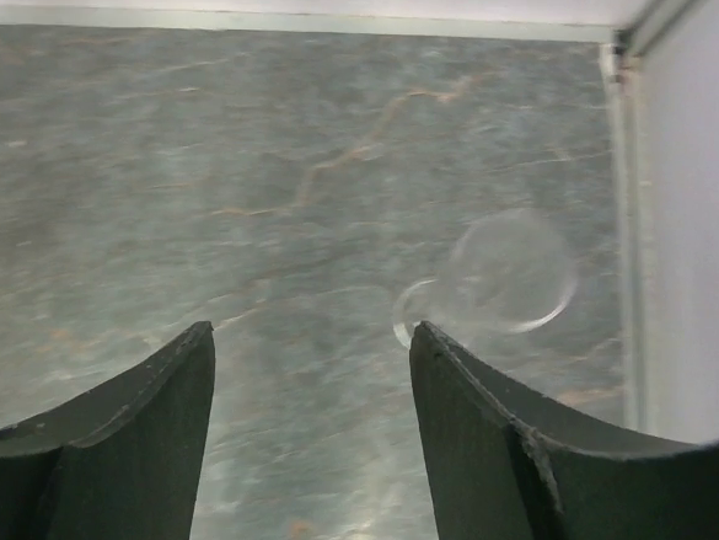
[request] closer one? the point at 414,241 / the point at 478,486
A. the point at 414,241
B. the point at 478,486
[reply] B.
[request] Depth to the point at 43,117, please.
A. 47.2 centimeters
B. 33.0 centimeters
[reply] A.
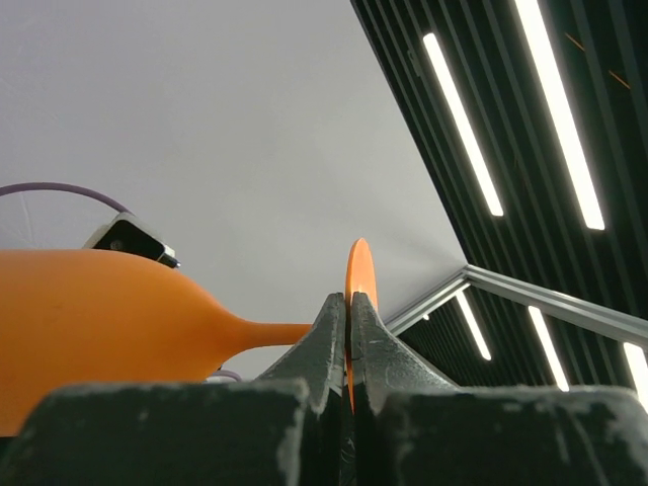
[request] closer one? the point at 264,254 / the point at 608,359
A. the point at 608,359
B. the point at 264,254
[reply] B.
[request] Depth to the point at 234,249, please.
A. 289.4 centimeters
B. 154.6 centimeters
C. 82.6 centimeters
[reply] C.
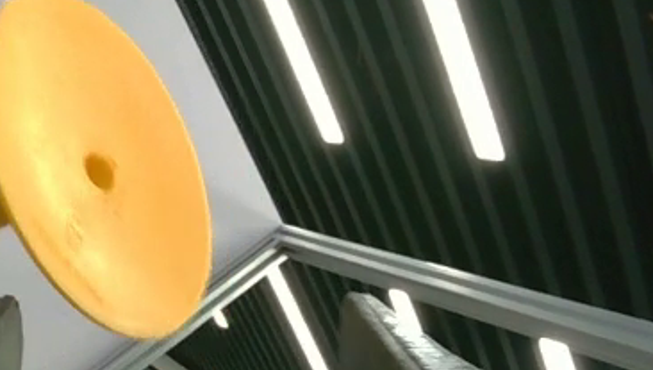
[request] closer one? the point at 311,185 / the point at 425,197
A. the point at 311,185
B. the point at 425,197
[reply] B.
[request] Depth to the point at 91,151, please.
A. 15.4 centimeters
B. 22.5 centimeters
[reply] A.
